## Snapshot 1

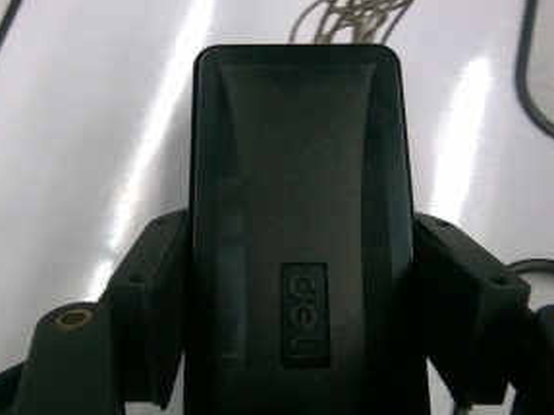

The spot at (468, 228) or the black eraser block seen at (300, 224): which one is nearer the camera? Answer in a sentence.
From the camera's viewpoint, the closer of the spot at (468, 228) and the black eraser block seen at (300, 224) is the black eraser block seen at (300, 224).

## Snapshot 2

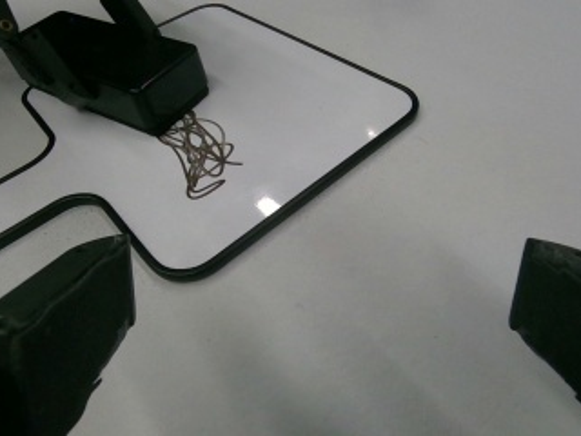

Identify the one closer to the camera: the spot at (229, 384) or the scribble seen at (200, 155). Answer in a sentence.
Comparing the spot at (229, 384) with the scribble seen at (200, 155), the nearer to the camera is the spot at (229, 384).

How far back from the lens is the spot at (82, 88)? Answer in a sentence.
From the viewpoint of this photo, the spot at (82, 88) is 0.207 m away.

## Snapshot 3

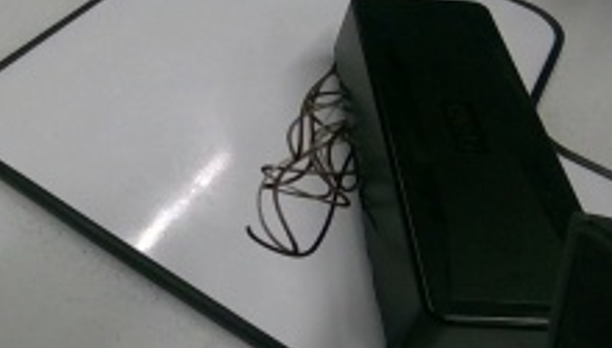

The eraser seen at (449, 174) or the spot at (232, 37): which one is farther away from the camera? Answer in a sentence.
From the camera's viewpoint, the farther of the eraser seen at (449, 174) and the spot at (232, 37) is the spot at (232, 37).

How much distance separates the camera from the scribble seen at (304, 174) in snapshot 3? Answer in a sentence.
The estimated depth of the scribble seen at (304, 174) in snapshot 3 from the camera is 0.194 m.

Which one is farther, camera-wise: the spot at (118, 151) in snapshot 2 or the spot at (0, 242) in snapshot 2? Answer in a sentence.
For the spot at (118, 151) in snapshot 2 versus the spot at (0, 242) in snapshot 2, the deeper object is the spot at (118, 151) in snapshot 2.

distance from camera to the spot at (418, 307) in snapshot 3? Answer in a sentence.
In camera coordinates, the spot at (418, 307) in snapshot 3 has a depth of 0.142 m.

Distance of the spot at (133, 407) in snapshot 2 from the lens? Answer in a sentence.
Measured from the camera, the spot at (133, 407) in snapshot 2 is 0.131 m away.

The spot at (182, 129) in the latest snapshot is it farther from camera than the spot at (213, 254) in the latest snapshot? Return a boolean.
True

